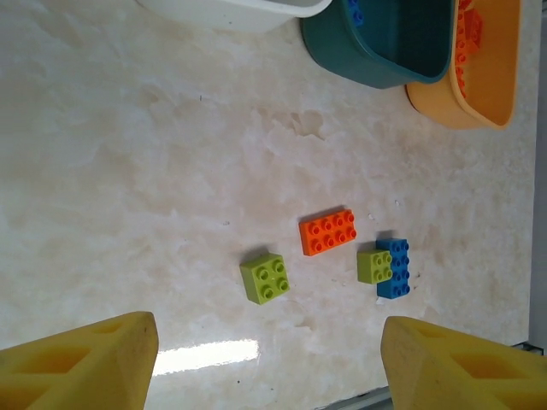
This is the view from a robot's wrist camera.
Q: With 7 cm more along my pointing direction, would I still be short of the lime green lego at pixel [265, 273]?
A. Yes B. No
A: A.
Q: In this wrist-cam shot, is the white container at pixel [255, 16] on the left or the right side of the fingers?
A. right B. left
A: B.
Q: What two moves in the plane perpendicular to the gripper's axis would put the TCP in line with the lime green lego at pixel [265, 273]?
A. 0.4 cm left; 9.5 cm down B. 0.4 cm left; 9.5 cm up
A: A.
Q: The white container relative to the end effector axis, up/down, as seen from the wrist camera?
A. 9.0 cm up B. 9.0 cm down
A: A.
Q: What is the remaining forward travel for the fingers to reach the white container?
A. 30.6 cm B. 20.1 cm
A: B.
